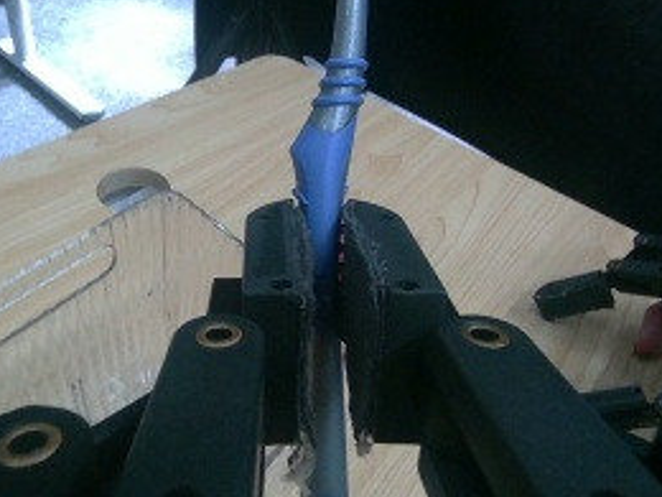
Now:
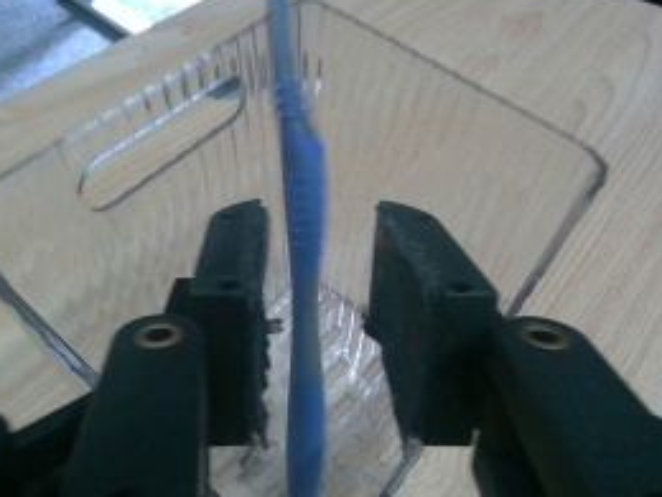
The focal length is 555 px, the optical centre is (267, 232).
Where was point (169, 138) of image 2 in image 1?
[52, 288]
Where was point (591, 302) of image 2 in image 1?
hidden
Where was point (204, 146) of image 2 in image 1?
[80, 296]
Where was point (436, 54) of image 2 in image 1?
hidden
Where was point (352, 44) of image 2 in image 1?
[199, 227]
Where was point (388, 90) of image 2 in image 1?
[224, 262]
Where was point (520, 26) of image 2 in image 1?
[382, 166]
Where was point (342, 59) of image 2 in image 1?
[192, 235]
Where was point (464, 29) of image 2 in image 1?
hidden
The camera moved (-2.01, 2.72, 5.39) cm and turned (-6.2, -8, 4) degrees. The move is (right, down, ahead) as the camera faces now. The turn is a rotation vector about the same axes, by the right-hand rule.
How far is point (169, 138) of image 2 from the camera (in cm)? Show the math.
Same point in image 1: (52, 288)
Lens distortion: small
With the camera's turn undone = (52, 288) rotated by (6.2, 8, -4) degrees = (140, 238)
Parallax in y = 238 - 138 = 100 px
Pixels from centre = 238 - 232 = 6 px
Depth = (focal length · move down - pixels from centre · move ahead) / parallax = (555 · 2.72 - 6 · 5.39) / 100 = (1509.6 - 32.34) / 100 = 1477.26 / 100 = 14.8 cm
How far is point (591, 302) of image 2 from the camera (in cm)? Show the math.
Same point in image 1: hidden, so can't triangulate
Estimated depth ≈ 22.1 cm
